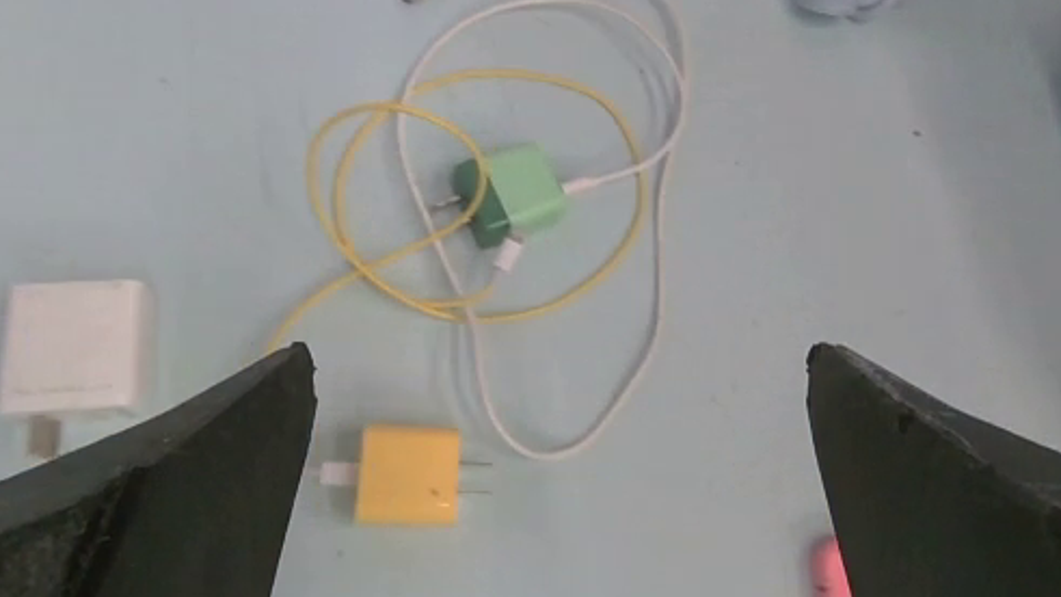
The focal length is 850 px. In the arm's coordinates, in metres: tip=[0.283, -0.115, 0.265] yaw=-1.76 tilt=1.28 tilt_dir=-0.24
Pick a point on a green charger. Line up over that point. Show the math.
Green charger: pixel (526, 200)
Going straight down, the gripper lands at: (475, 514)
Error right in the image ≈ 0.018 m
Error up in the image ≈ 0.145 m
Image right, in the arm's axes = (cos(yaw), sin(yaw)) = (cos(-1.76), sin(-1.76)) = (-0.188, -0.982)
Image up, in the arm's axes = (-sin(yaw), cos(yaw)) = (0.982, -0.188)
Move = error right × image right + error up × image up = 0.018 × (-0.188, -0.982) + 0.145 × (0.982, -0.188) = (0.139, -0.045) m
New position = tip + move = (0.283, -0.115) + (0.139, -0.045) = (0.422, -0.160) m
Length of the move = √(0.139² + (-0.045)²) = 0.146 m
Lined up to begin with (within 0.02 m)? 0.146 ≥ 0.02, so no
